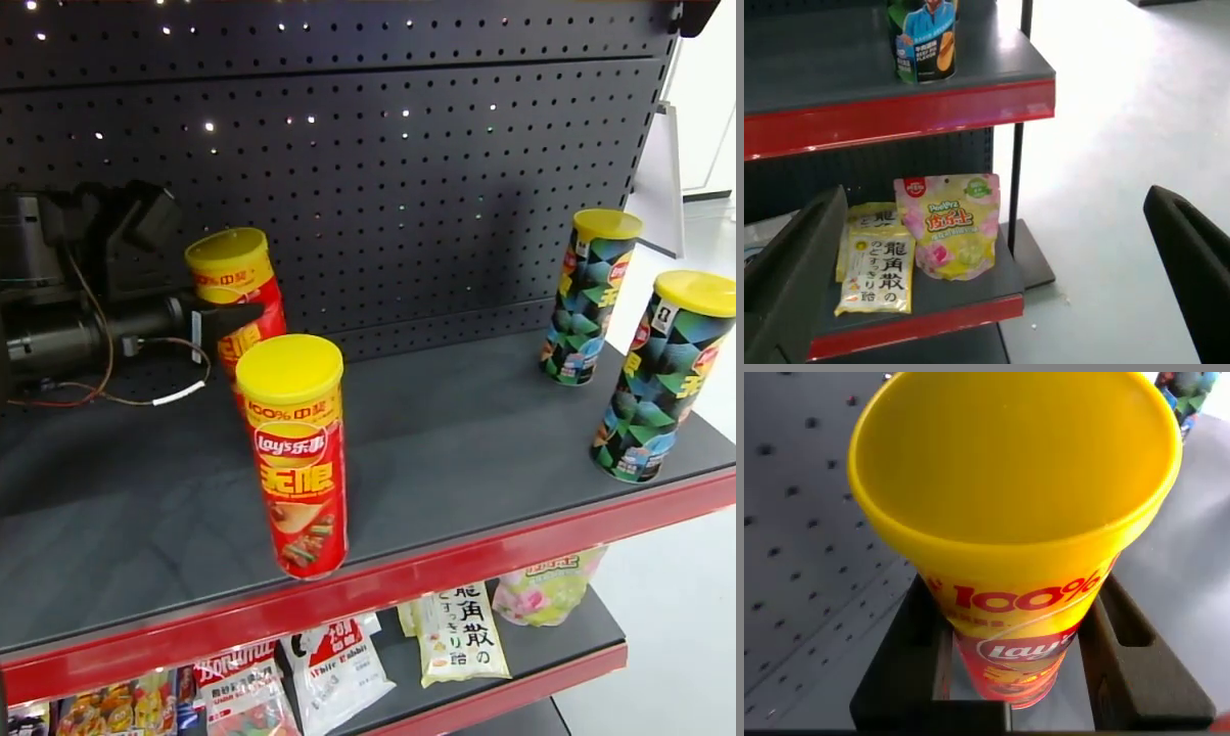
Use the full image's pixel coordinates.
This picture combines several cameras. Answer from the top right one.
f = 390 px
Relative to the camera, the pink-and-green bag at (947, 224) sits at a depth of 668 millimetres.
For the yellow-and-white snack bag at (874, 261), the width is 118 millimetres.
